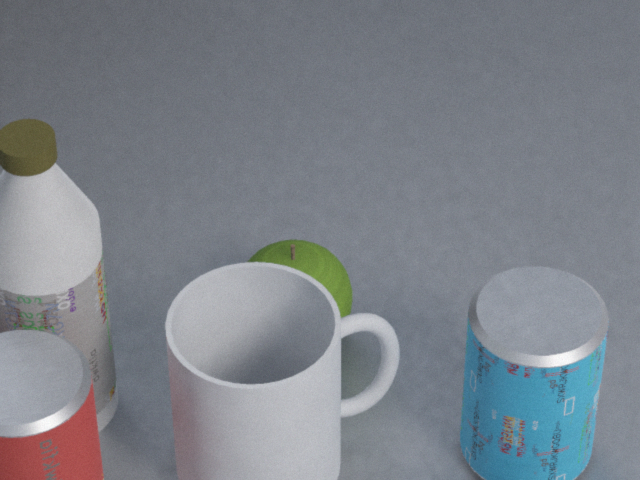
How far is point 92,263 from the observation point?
1096 millimetres

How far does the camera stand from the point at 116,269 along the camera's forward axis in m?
1.27

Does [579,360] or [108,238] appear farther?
[108,238]

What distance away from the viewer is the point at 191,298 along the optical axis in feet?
3.64

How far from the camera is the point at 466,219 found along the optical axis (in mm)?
1304

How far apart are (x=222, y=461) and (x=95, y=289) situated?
0.11 m

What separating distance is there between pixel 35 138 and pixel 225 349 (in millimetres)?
176

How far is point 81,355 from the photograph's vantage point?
1.07m

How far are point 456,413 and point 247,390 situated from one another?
0.587ft

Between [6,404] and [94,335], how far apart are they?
9.5cm

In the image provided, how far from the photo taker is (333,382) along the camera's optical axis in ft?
3.57

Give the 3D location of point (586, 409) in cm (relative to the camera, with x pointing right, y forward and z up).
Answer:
(14.2, 110.9, -9.1)

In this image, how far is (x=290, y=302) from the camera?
1128mm

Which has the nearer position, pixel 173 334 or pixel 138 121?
pixel 173 334

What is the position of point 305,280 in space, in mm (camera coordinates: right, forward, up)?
(-8, 1109, -22)

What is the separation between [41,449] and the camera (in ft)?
3.43

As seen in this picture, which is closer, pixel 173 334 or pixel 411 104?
pixel 173 334
